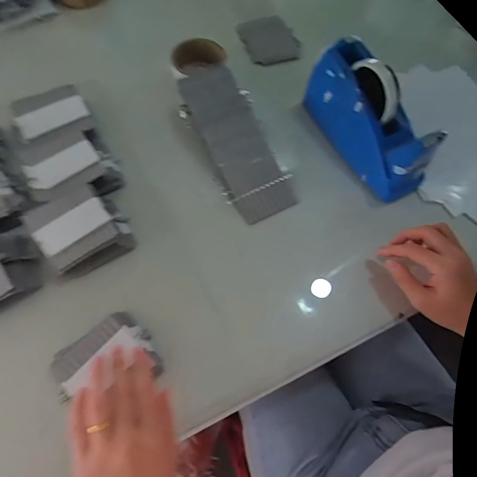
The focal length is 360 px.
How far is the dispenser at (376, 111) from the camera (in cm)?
48.6
